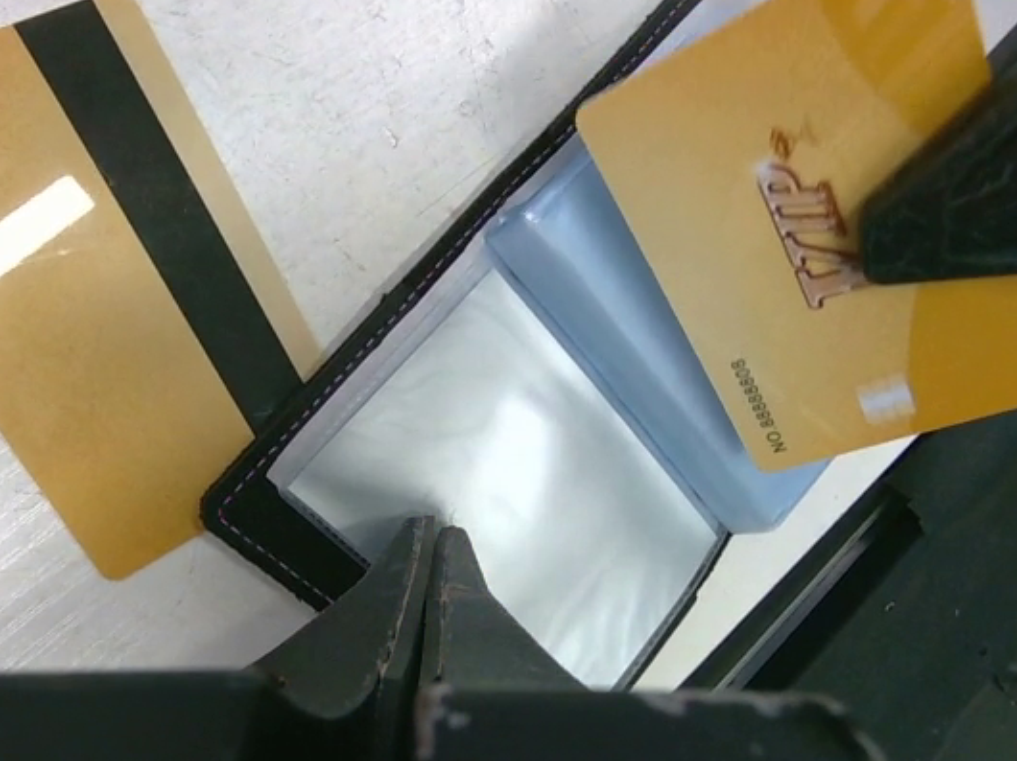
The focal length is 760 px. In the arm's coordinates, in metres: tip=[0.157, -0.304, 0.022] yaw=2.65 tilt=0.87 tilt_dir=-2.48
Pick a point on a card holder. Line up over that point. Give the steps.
Card holder: at (263, 512)
Going straight down, the gripper lands at: (420, 534)
Gap right in the image ≈ -0.032 m
Gap up in the image ≈ 0.007 m
Image right, in the arm's axes = (cos(yaw), sin(yaw)) = (cos(2.65), sin(2.65)) = (-0.882, 0.472)
Image up, in the arm's axes = (-sin(yaw), cos(yaw)) = (-0.472, -0.882)
Move = gap right * image right + gap up * image up = -0.032 * (-0.882, 0.472) + 0.007 * (-0.472, -0.882) = (0.025, -0.021) m
Target = tip + move = (0.157, -0.304) + (0.025, -0.021) = (0.182, -0.325) m
Length of the move = sqrt(0.025^2 + (-0.021)^2) = 0.033 m
Already lined up (within 0.02 m)? 0.033 >= 0.02, so no
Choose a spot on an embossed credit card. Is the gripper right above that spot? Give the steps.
Embossed credit card: at (714, 217)
Going straight down, the gripper lands at: (420, 534)
Gap right in the image ≈ 0.035 m
Gap up in the image ≈ 0.060 m
Image right, in the arm's axes = (cos(yaw), sin(yaw)) = (cos(2.65), sin(2.65)) = (-0.882, 0.472)
Image up, in the arm's axes = (-sin(yaw), cos(yaw)) = (-0.472, -0.882)
Move = gap right * image right + gap up * image up = 0.035 * (-0.882, 0.472) + 0.060 * (-0.472, -0.882) = (-0.059, -0.036) m
Target = tip + move = (0.157, -0.304) + (-0.059, -0.036) = (0.098, -0.340) m
Length of the move = sqrt((-0.059)^2 + (-0.036)^2) = 0.069 m
Lined up (within 0.02 m)? 0.069 >= 0.02, so no
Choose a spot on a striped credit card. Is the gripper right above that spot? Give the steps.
Striped credit card: at (64, 294)
Going straight down, the gripper lands at: (420, 534)
Gap right in the image ≈ -0.063 m
Gap up in the image ≈ 0.046 m
Image right, in the arm's axes = (cos(yaw), sin(yaw)) = (cos(2.65), sin(2.65)) = (-0.882, 0.472)
Image up, in the arm's axes = (-sin(yaw), cos(yaw)) = (-0.472, -0.882)
Move = gap right * image right + gap up * image up = -0.063 * (-0.882, 0.472) + 0.046 * (-0.472, -0.882) = (0.034, -0.070) m
Target = tip + move = (0.157, -0.304) + (0.034, -0.070) = (0.191, -0.374) m
Length of the move = sqrt(0.034^2 + (-0.070)^2) = 0.078 m
Lined up (within 0.02 m)? 0.078 >= 0.02, so no
